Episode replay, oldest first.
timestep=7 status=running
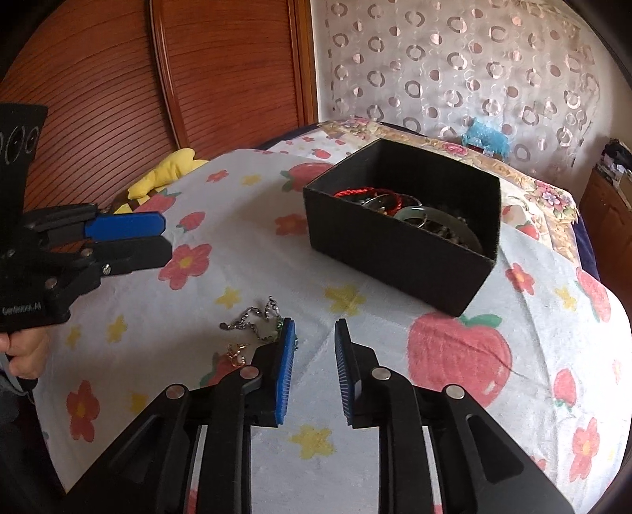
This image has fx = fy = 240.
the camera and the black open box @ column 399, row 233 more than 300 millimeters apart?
no
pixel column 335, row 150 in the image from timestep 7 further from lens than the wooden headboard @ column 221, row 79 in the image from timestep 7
yes
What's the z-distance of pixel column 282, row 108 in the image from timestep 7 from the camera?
1007 millimeters
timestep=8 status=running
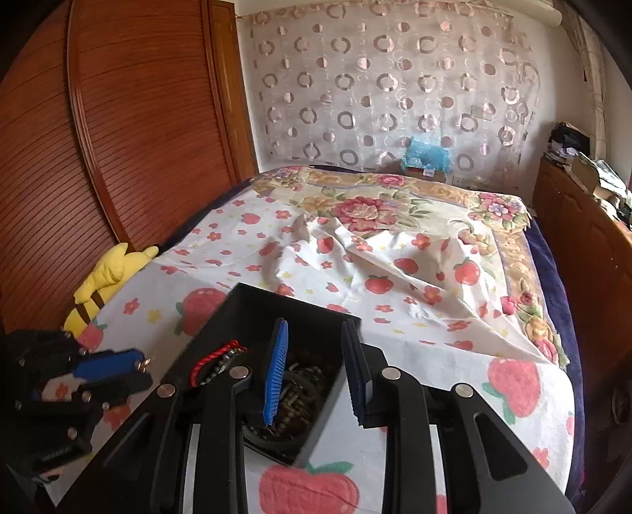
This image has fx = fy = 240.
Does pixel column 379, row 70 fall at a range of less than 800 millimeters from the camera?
no
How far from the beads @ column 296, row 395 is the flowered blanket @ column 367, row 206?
929 millimeters
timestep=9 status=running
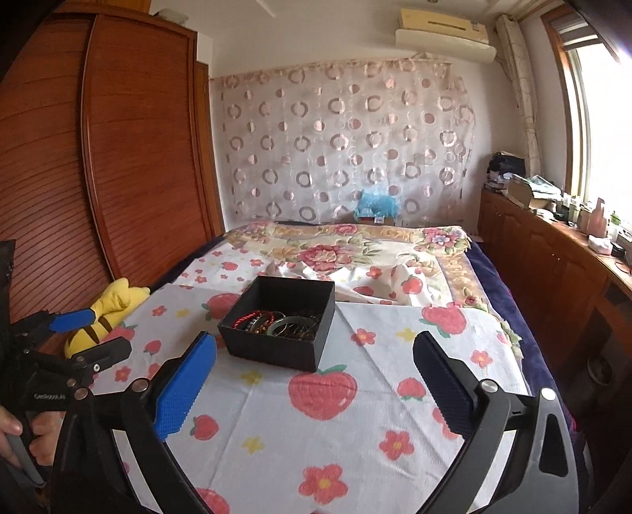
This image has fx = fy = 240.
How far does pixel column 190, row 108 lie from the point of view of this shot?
1013 millimeters
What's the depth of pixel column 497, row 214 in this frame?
1474 millimeters
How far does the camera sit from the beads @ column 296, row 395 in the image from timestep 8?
177 millimeters
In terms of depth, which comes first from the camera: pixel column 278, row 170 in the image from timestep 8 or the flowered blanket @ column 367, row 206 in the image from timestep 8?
the flowered blanket @ column 367, row 206 in the image from timestep 8
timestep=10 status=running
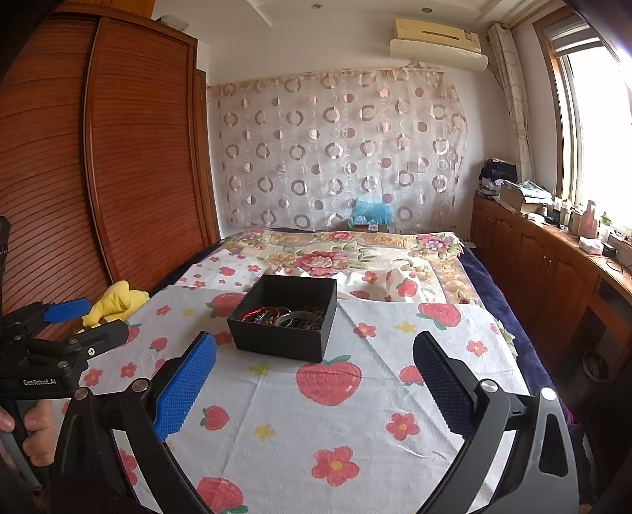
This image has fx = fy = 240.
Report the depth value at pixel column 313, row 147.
1921 millimeters
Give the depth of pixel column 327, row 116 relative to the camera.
1781 millimeters
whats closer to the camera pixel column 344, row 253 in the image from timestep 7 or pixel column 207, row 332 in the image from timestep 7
pixel column 207, row 332 in the image from timestep 7
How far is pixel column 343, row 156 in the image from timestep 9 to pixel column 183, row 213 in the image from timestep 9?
1368 millimeters
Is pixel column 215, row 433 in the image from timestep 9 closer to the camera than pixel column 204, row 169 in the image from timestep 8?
yes
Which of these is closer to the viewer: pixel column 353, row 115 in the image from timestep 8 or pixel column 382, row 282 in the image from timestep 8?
pixel column 382, row 282 in the image from timestep 8
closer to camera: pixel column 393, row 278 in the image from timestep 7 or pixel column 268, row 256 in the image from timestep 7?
pixel column 393, row 278 in the image from timestep 7
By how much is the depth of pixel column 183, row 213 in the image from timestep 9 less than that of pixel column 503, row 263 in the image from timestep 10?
215 millimeters
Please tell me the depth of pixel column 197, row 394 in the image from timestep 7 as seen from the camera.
70 millimeters
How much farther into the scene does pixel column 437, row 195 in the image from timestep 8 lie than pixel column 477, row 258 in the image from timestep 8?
428 millimeters
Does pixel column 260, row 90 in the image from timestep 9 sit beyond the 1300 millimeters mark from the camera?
yes
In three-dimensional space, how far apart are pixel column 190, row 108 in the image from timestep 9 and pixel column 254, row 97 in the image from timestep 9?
986 millimeters
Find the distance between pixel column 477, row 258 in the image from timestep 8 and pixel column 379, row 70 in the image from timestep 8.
1545 millimeters
